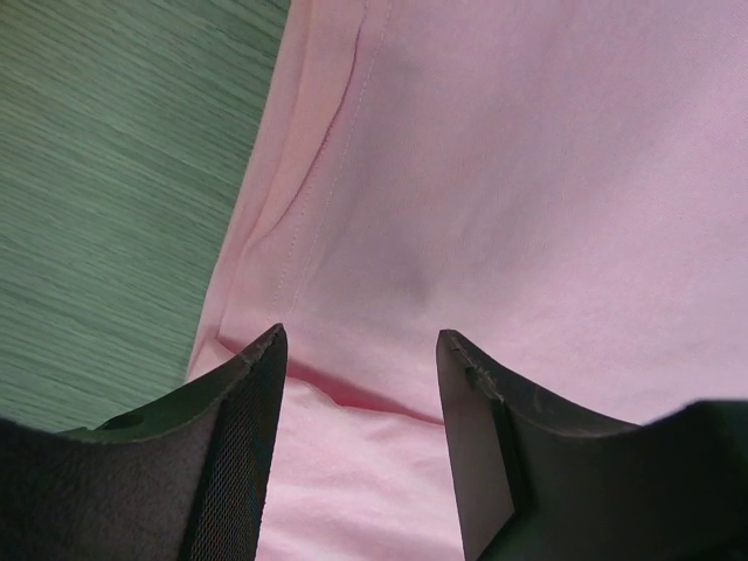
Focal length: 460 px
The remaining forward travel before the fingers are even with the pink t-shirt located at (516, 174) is 0.04 meters.
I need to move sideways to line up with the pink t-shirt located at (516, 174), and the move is 0.05 meters to the right.
